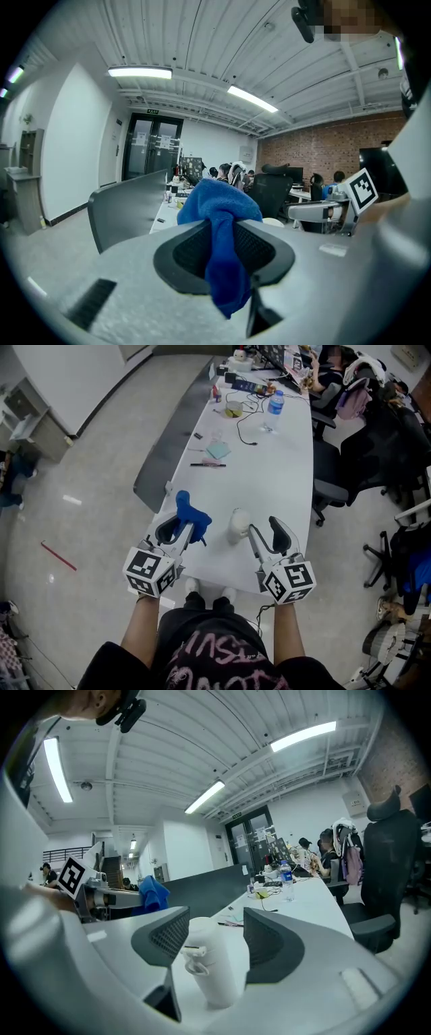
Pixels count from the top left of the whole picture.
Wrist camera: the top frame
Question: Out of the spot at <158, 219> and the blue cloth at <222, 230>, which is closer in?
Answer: blue cloth at <222, 230>

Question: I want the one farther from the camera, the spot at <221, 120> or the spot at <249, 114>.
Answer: spot at <221, 120>

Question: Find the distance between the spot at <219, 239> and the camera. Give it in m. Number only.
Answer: 0.09

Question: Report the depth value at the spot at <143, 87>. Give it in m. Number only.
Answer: 1.81

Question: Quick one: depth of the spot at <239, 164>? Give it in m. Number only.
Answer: 1.73

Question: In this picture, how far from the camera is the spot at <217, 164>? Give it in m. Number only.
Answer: 3.79

